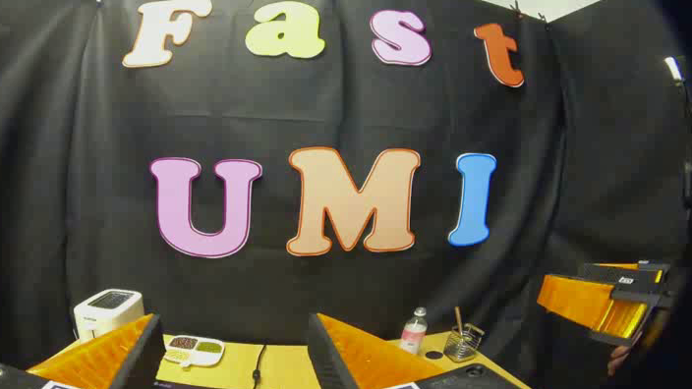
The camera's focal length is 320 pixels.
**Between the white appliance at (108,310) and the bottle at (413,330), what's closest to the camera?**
The white appliance.

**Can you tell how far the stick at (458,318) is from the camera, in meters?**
0.776 m.

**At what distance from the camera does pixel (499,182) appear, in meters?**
0.893 m.

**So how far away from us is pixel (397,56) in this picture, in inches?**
33.2 in.

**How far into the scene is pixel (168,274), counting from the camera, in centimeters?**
72.7 cm.

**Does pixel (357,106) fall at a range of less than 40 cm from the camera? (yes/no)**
No.

